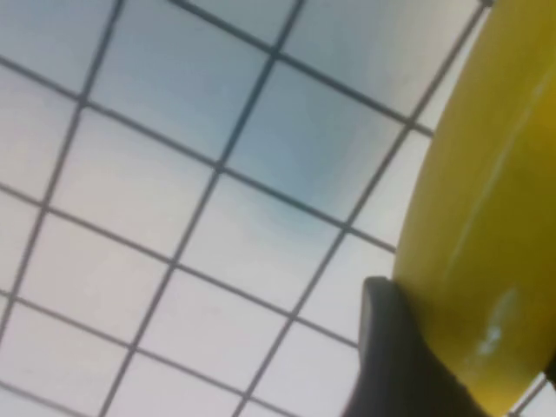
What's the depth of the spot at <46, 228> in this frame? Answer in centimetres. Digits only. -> 18.6
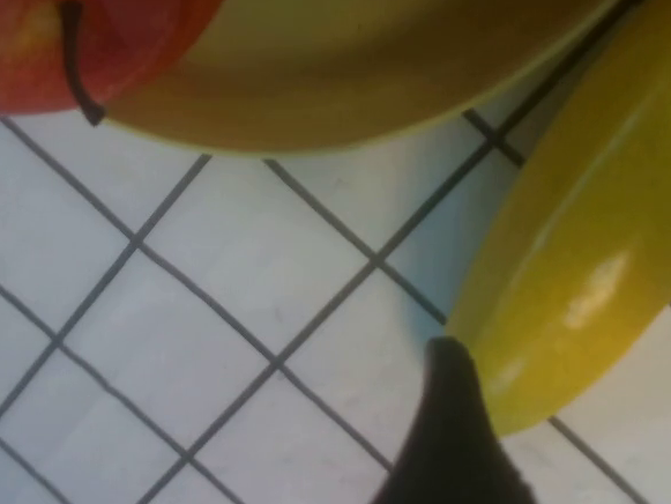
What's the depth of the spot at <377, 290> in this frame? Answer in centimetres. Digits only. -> 17.4
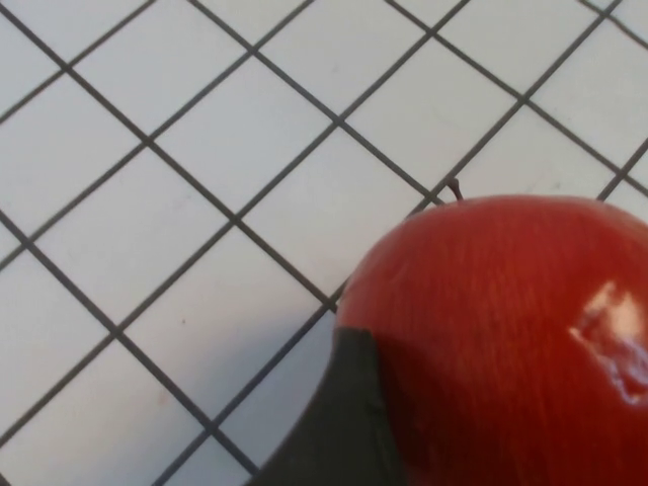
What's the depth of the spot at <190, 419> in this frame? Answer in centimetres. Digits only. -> 18.2
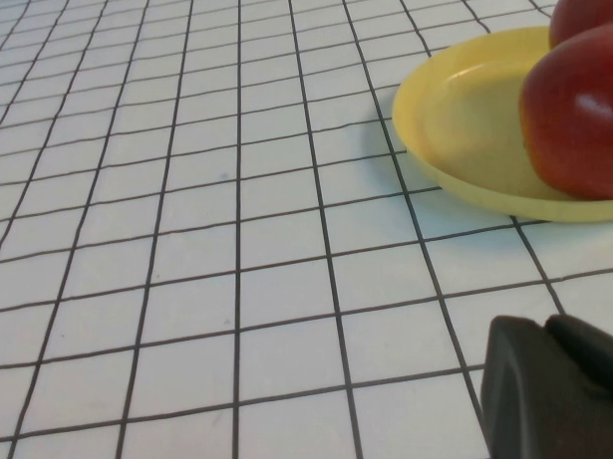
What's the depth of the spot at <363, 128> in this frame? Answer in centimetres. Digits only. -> 39.9
